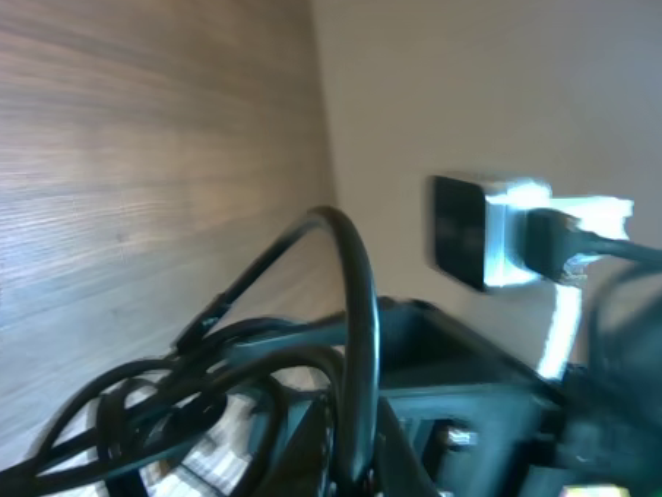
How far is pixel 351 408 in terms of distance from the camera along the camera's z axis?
0.078 metres

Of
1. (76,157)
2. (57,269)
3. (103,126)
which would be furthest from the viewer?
(103,126)

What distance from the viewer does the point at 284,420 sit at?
0.130m

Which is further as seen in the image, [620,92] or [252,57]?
[620,92]

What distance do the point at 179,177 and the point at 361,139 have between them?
481mm

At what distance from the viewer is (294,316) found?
0.668 meters

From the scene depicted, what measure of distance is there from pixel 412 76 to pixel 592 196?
36.7 centimetres

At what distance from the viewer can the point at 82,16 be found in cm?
35.0

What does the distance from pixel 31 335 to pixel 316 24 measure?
731mm

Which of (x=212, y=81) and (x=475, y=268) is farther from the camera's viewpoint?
(x=212, y=81)

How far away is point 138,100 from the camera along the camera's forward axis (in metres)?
0.400

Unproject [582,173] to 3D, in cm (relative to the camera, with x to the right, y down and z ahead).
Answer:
(42.3, -12.7, 77.3)

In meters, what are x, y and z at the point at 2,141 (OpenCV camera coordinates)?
(-0.193, -0.063, 0.287)

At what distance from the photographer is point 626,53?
2.363 ft

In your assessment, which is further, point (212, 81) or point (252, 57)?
point (252, 57)

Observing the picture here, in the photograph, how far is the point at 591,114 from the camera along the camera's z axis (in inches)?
29.67

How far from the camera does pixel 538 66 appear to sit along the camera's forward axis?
0.762 metres

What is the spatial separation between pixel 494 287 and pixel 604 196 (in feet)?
2.396

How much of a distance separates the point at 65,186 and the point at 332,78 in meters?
0.621

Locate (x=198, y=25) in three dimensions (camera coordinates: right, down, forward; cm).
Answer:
(-13.6, -22.9, 49.0)

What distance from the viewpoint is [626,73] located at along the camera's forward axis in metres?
0.726

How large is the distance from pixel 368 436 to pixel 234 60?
1.830 feet

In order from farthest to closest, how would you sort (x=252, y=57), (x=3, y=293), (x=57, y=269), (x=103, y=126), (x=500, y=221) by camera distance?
1. (x=252, y=57)
2. (x=103, y=126)
3. (x=57, y=269)
4. (x=3, y=293)
5. (x=500, y=221)
